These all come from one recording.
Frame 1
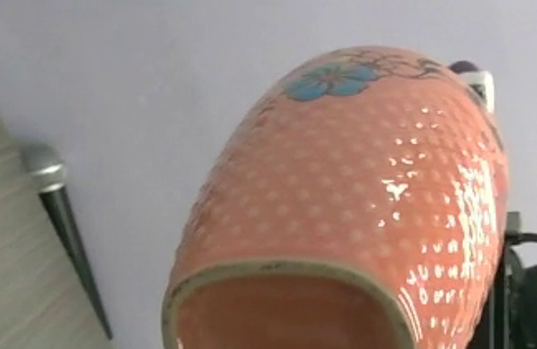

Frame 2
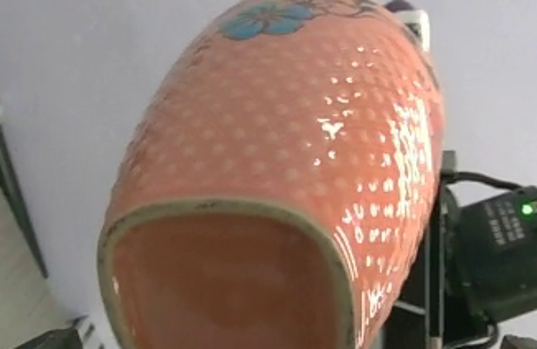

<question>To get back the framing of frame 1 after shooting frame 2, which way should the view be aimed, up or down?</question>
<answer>Up</answer>
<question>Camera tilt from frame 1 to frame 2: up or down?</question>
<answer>Down</answer>
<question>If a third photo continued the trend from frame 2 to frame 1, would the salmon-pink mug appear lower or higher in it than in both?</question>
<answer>Lower</answer>
